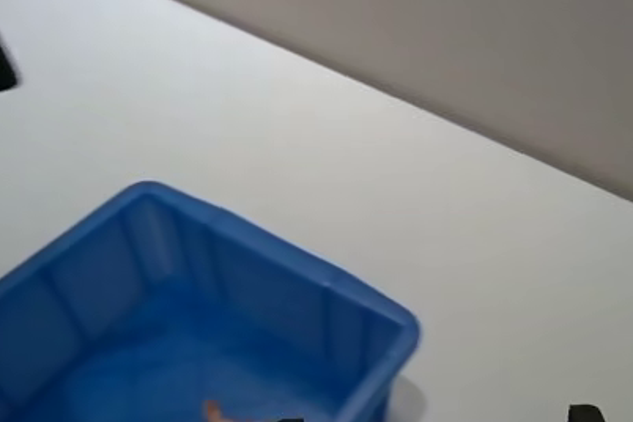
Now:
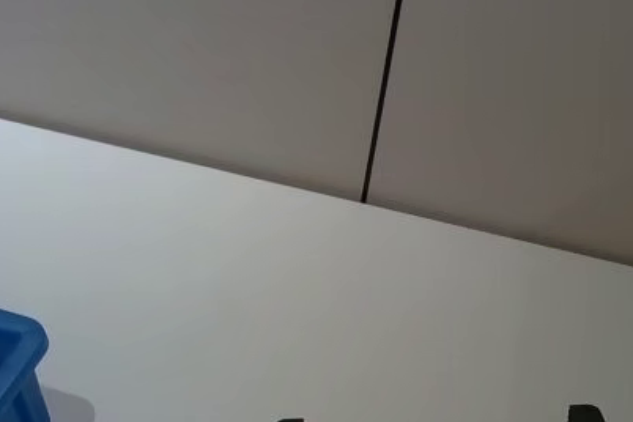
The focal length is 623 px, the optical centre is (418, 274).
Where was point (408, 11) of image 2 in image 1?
out of view
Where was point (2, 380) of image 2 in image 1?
[383, 367]
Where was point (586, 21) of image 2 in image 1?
out of view
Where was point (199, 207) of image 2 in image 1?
[539, 210]
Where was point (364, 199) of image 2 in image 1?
out of view
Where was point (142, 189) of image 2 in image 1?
[488, 182]
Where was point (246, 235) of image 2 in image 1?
[583, 251]
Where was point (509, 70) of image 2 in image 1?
out of view
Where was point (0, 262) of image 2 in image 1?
[361, 231]
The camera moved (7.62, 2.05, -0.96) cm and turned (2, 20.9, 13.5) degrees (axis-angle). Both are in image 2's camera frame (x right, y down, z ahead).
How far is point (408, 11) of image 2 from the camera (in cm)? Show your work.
Same point in image 1: out of view, so can't triangulate
Estimated depth ≈ 41.7 cm
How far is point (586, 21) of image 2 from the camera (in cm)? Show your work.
Same point in image 1: out of view, so can't triangulate
Estimated depth ≈ 40.7 cm
